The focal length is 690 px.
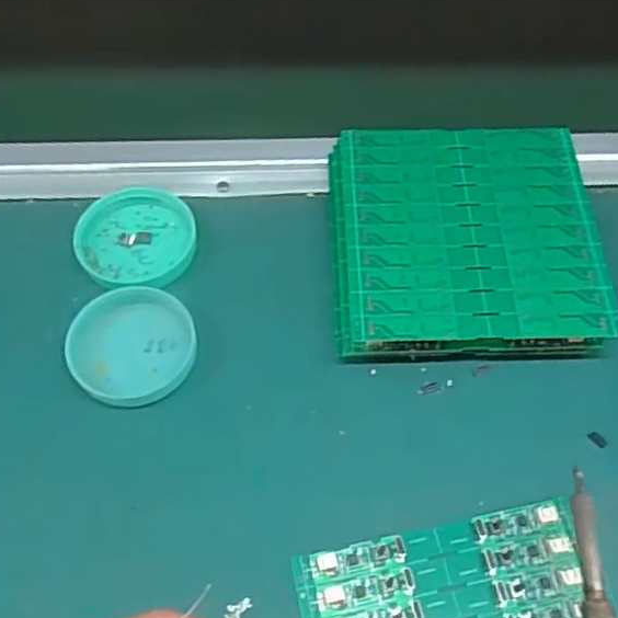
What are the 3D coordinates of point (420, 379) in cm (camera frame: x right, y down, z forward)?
(5.8, 3.7, 36.1)

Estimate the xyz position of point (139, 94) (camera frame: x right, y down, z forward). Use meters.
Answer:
(-0.187, -0.237, 0.775)

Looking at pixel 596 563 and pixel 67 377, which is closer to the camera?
pixel 596 563

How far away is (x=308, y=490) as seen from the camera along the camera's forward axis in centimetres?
33.4

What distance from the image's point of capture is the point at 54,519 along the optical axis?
1.061 ft

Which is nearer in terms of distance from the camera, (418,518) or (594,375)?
(418,518)

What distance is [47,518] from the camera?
32.3cm

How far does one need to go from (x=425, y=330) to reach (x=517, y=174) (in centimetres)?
11.8

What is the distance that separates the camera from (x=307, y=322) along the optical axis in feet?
1.251

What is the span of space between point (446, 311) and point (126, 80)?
0.557 m

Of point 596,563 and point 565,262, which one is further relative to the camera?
point 565,262

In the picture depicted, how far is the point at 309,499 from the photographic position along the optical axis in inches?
13.06

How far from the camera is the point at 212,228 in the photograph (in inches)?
16.26

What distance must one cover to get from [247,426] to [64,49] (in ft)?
1.810

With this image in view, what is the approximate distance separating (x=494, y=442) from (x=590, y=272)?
104 millimetres

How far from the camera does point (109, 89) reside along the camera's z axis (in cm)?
75.5

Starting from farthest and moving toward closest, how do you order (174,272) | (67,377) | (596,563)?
(174,272) > (67,377) > (596,563)

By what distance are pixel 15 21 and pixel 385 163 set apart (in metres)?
0.494

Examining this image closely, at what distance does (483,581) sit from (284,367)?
14.3 centimetres

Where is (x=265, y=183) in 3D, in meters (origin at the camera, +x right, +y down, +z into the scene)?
(-0.027, -0.078, 0.434)

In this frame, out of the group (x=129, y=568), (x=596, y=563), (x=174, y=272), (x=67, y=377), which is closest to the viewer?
(x=596, y=563)

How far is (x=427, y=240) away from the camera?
0.372 metres

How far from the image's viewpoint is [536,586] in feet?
0.999
